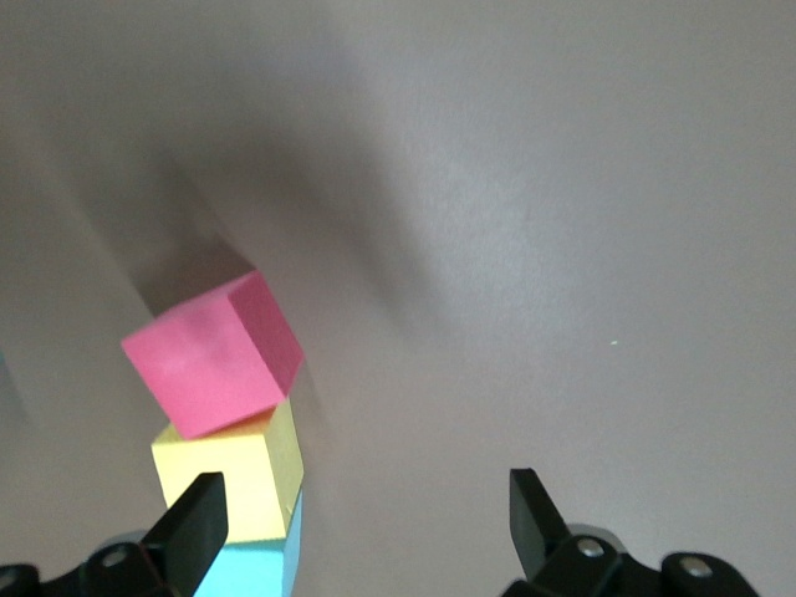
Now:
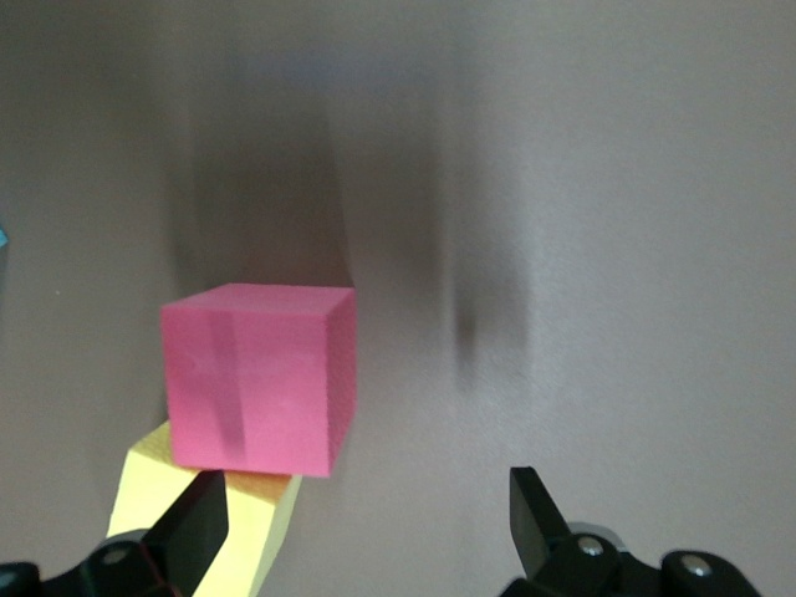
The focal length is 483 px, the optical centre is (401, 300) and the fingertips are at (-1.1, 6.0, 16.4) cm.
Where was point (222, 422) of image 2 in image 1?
[200, 397]
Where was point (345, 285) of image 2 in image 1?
[249, 270]
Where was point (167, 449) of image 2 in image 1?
[178, 435]
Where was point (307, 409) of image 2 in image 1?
[249, 363]
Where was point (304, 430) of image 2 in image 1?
[253, 377]
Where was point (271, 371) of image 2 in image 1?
[213, 349]
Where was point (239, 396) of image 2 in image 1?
[202, 374]
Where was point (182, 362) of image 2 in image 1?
[153, 372]
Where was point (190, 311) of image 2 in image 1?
[142, 335]
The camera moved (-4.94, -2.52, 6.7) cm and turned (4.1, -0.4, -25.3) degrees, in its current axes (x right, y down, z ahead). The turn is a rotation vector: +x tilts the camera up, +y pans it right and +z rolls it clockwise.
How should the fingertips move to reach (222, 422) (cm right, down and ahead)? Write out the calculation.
Same point in image 1: (200, 397)
Lens distortion: small
Without the rotation = (200, 397) rotated by (-4.1, 0.4, 25.3) degrees = (172, 336)
Disparity in y = 336 - 422 = -86 px
Pixels from centre = 336 - 300 = 36 px
Depth = (focal length × move down - pixels from centre × move ahead) / disparity = (483 × (-2.52) - 36 × 6.7) / (-86) = (-1217.16 - 241.2) / (-86) = -1458.36 / (-86) = 17.0 cm
Right of the camera = (x - centre x) × depth / focal length = (222 - 401) × 17.0 / 483 = -6.3 cm
Down from the camera = (y - centre y) × depth / focal length = (422 - 300) × 17.0 / 483 = 4.3 cm
From the fingertips = (right, down, depth) - fingertips = (-6.3, 4.3, 17.0) - (-1.1, 6.0, 16.4) = (-5.2, -1.7, 0.6) cm
Between the fingers? no
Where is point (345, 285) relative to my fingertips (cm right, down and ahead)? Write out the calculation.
Same point in image 1: (249, 270)
Lens distortion: small
Without the rotation = (249, 270) rotated by (-4.1, 0.4, 25.3) degrees = (273, 243)
Disparity in x = 273 - 345 = -72 px
Pixels from centre = 273 - 401 = -128 px
Depth = (focal length × move right - pixels from centre × move ahead) / disparity = (483 × (-4.94) - (-128) × 6.7) / (-72) = (-2386.02 - (-857.6)) / (-72) = -1528.42 / (-72) = 21.2 cm
Right of the camera = (x - centre x) × depth / focal length = (345 - 401) × 21.2 / 483 = -2.5 cm
Down from the camera = (y - centre y) × depth / focal length = (285 - 300) × 21.2 / 483 = -0.7 cm
From the fingertips = (right, down, depth) - fingertips = (-2.5, -0.7, 21.2) - (-1.1, 6.0, 16.4) = (-1.4, -6.7, 4.8) cm
Between the fingers? no
